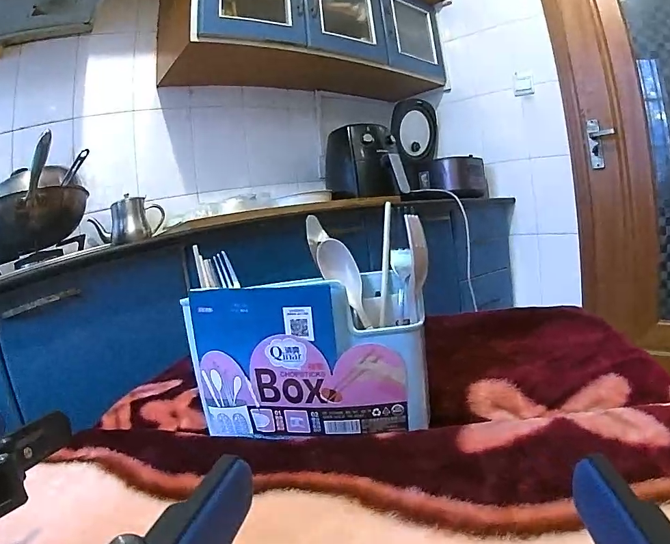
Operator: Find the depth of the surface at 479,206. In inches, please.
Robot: 55.4 inches
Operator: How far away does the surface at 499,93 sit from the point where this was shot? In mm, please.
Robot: 1477 millimeters
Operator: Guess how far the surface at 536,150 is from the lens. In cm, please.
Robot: 140.8 centimeters
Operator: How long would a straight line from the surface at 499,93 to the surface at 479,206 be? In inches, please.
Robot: 20.2 inches
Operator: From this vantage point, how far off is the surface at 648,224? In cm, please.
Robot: 111.0 centimeters
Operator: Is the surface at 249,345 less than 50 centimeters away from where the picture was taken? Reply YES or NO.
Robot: YES
